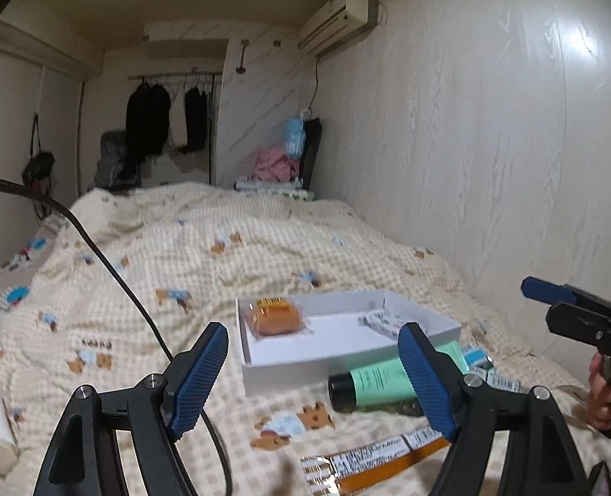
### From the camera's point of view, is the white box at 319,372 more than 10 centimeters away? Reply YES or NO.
YES

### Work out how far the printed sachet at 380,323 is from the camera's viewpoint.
36.4 centimeters

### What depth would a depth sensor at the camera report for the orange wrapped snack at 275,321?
35.1 centimeters

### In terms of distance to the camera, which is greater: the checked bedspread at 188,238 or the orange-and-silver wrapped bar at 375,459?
the checked bedspread

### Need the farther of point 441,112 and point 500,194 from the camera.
point 441,112

